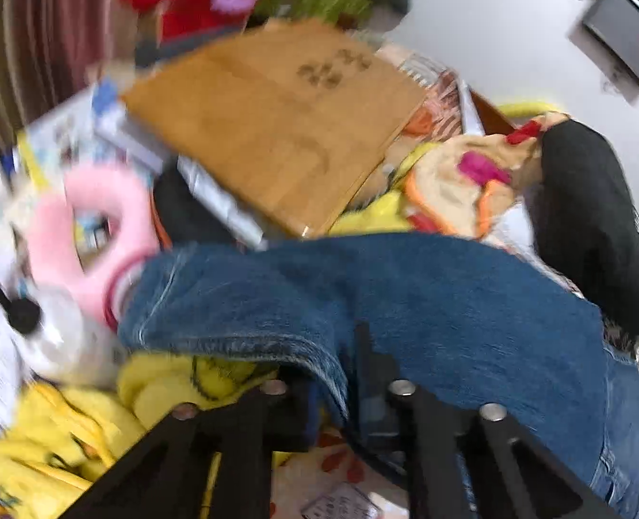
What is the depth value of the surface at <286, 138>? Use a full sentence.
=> From the lens, the surface at <286, 138> is about 31.5 cm away.
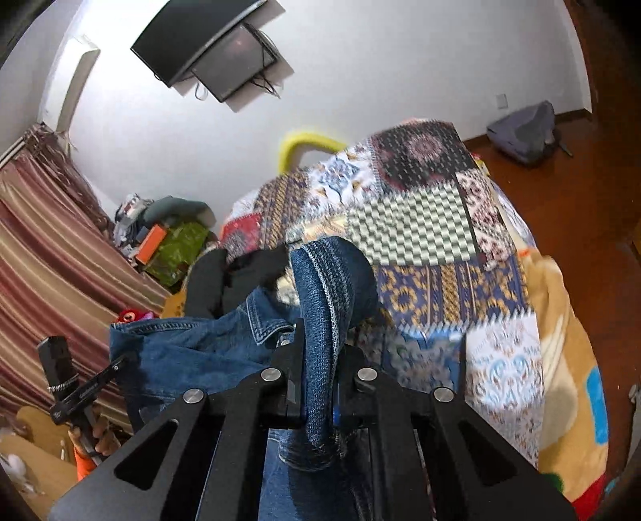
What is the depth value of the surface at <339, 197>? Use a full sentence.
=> From the lens, the surface at <339, 197> is about 58.6 cm away.
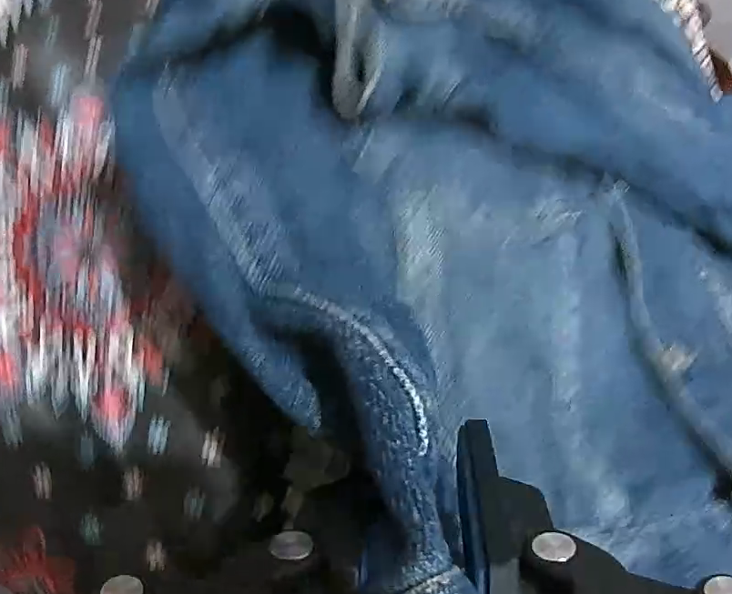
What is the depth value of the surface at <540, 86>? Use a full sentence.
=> From the lens, the surface at <540, 86> is about 23.4 cm away.
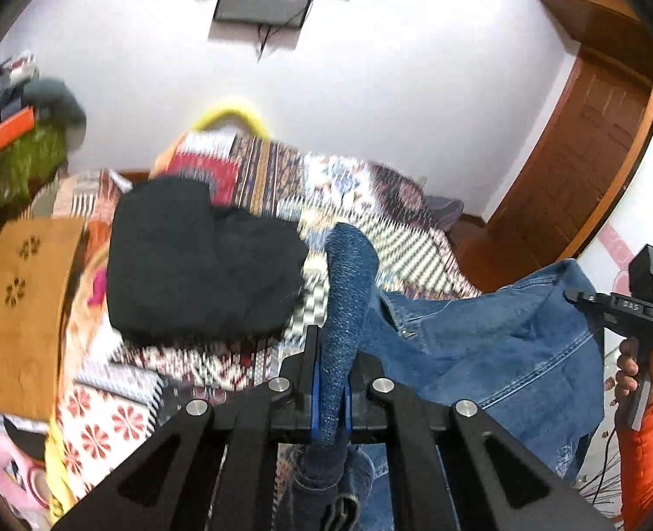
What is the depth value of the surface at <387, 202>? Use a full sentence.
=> From the lens, the surface at <387, 202> is about 69.3 cm away.
